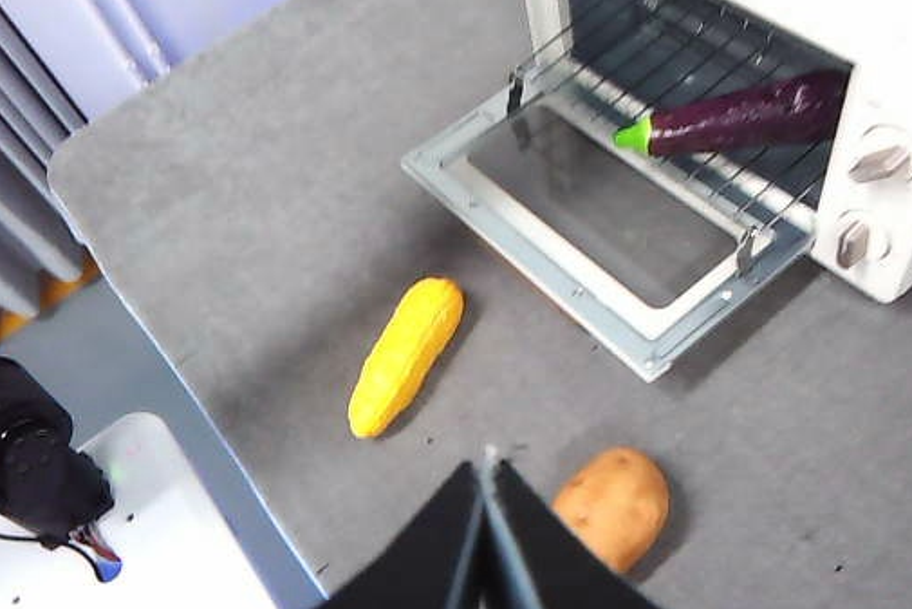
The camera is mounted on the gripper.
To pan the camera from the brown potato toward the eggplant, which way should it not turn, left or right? Left
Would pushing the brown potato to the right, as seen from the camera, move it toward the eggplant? Yes
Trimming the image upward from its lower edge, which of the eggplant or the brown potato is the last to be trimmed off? The eggplant
